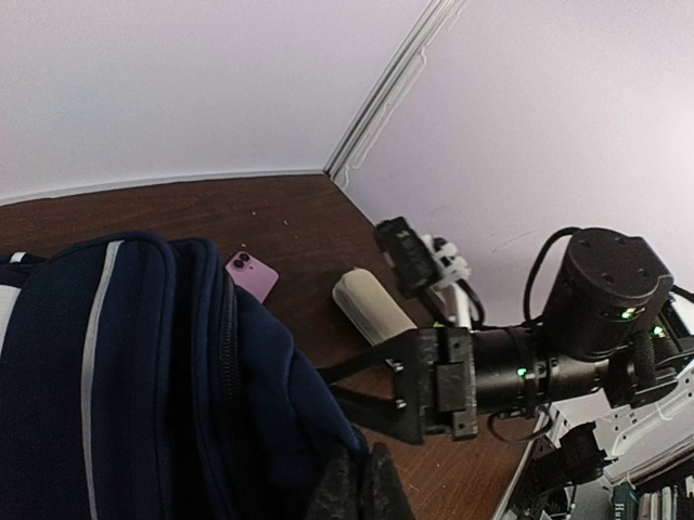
Prompt: What is the distance between the camera and the pink phone at (252, 275)? [mm]
Response: 490 mm

Prompt: Which of these is closer to the viewer: the point at (330, 413) or the point at (262, 82)?
Response: the point at (330, 413)

Prompt: i need the depth for the point at (454, 88)
[mm]
Response: 666 mm

Prompt: What's the distance to the point at (242, 47) from the camera position? [mm]
Response: 459 mm

Prompt: Please determine how far apart the point at (262, 82) and the pink phone at (252, 275) are. [mm]
Response: 326 mm

Prompt: Okay, the point at (498, 275) versus the point at (645, 380): which one's closer to the camera?
Response: the point at (645, 380)

